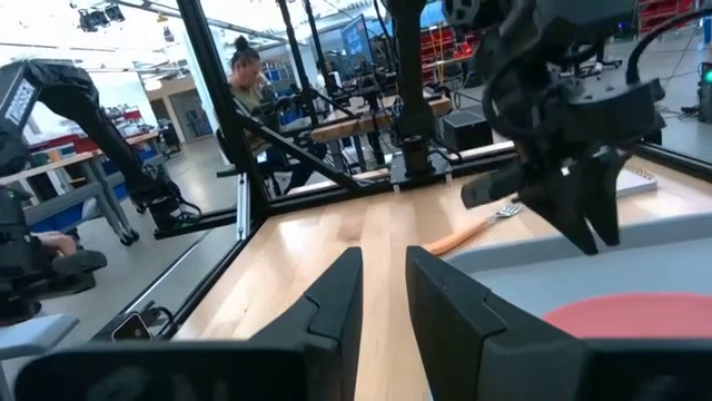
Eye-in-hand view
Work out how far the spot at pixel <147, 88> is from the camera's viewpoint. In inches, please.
roughly 185.6 inches
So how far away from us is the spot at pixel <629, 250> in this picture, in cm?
roughly 37.9 centimeters
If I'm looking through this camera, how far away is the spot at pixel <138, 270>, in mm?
roughly 3127 millimeters
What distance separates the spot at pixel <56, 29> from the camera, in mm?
roughly 4348 millimeters
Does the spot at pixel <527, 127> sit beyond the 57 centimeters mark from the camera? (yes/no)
no
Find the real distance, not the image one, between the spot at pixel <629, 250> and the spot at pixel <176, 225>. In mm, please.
roughly 878 millimeters
